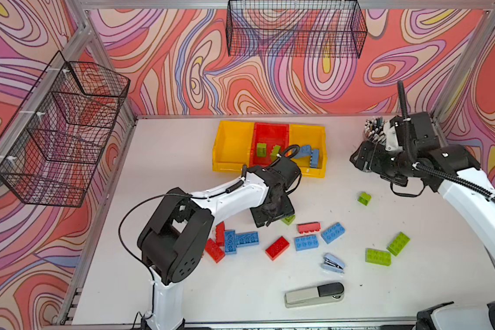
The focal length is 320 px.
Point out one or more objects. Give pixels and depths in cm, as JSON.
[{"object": "green lego brick", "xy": [381, 258], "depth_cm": 86.8}, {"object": "green lego brick angled", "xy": [400, 241], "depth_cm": 89.6}, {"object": "blue lego brick", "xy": [306, 242], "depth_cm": 89.9}, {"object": "red flat lego brick", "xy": [306, 227], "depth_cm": 94.1}, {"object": "red lego brick", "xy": [279, 246], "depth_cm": 89.4}, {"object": "grey black stapler", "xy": [333, 291], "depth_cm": 78.0}]
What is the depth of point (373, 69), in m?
1.145
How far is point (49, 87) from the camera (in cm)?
77.0
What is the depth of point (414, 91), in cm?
121.4
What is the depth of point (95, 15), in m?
0.966
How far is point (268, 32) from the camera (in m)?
1.049
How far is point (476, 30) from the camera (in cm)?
101.7
